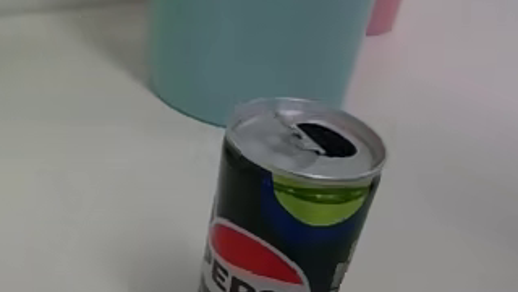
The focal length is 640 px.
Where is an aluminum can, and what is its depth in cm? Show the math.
Position in the image: (288, 258)
Opposite edges: (207, 235), (347, 270)
Size in pixels = sqrt((347 - 207)**2 + (270 - 235)**2) = 144 px
True size ~ 4.8 cm
Depth = focal length * true size / size in pixels = 640 * 4.8 / 144 = 21.3 cm
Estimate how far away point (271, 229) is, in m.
0.195
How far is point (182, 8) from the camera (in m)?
0.401
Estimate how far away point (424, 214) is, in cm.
36.6
